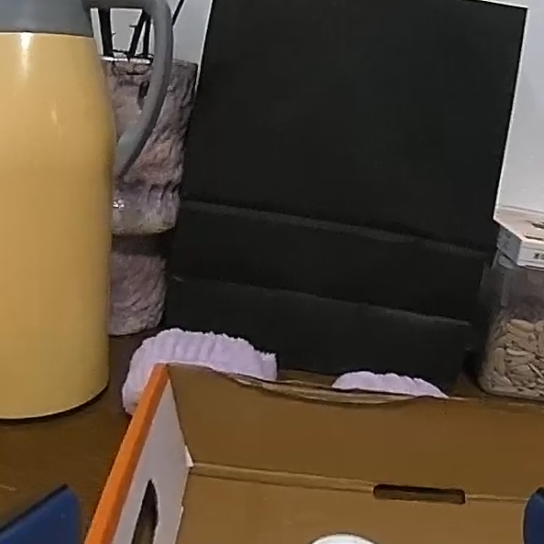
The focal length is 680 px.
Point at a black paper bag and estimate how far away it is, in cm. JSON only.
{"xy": [343, 184], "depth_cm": 52.6}
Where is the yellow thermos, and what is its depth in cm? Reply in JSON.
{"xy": [15, 212], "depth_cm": 37.6}
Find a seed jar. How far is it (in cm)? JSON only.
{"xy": [540, 321], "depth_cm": 54.6}
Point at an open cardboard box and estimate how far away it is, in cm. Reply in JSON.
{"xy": [398, 431], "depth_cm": 39.2}
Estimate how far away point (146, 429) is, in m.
0.31
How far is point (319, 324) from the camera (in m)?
0.56
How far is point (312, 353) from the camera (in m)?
0.57
